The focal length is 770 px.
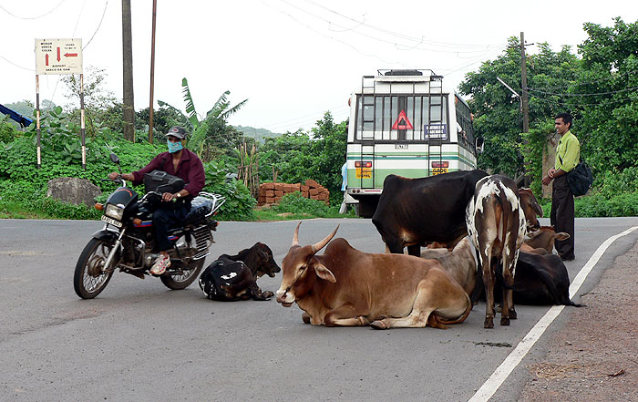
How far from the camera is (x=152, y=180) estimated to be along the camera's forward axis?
8719 millimetres

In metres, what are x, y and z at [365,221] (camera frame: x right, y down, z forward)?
(1.19, 0.54, 20.09)

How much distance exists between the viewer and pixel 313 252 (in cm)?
670

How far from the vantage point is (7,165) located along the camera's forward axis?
72.5 feet

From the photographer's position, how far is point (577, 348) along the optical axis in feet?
20.1

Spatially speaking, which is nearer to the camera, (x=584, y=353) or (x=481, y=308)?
(x=584, y=353)

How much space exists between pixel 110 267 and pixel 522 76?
115ft

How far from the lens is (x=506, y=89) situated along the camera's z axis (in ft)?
144

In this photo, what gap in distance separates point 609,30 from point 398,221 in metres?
29.6

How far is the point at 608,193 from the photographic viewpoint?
3284 centimetres

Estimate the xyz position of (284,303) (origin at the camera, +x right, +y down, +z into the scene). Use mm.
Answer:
(-283, 844, 6406)

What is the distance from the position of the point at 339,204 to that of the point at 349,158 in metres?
15.7

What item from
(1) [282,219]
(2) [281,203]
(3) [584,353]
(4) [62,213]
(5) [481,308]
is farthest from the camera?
(2) [281,203]

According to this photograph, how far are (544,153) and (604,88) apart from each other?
555 cm

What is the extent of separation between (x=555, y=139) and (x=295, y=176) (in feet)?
43.7

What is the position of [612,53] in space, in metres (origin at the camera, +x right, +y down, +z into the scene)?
(13.04, -6.55, 34.38)

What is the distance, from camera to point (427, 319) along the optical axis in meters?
6.85

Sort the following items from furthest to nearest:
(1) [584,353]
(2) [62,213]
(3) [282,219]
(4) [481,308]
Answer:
(3) [282,219] > (2) [62,213] > (4) [481,308] > (1) [584,353]

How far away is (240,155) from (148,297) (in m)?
25.4

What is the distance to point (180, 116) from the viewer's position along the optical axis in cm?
3103

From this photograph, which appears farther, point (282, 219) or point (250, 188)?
point (250, 188)

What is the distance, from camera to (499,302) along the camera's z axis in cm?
795

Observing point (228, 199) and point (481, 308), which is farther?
point (228, 199)
